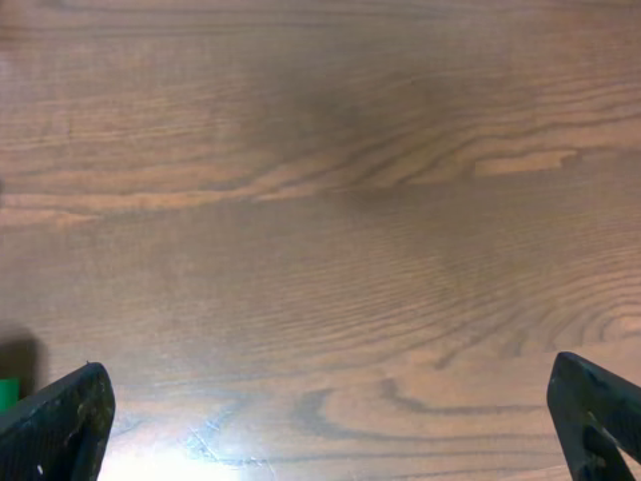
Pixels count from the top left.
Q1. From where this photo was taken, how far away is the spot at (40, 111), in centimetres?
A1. about 42.1cm

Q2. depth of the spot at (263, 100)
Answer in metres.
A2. about 0.442m

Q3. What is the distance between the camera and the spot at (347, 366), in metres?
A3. about 0.390m

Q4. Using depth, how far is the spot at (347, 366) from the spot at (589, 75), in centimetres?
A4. about 41.9cm

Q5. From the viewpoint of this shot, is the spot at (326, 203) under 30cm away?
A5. no

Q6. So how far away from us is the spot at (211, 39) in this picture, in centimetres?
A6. about 45.4cm

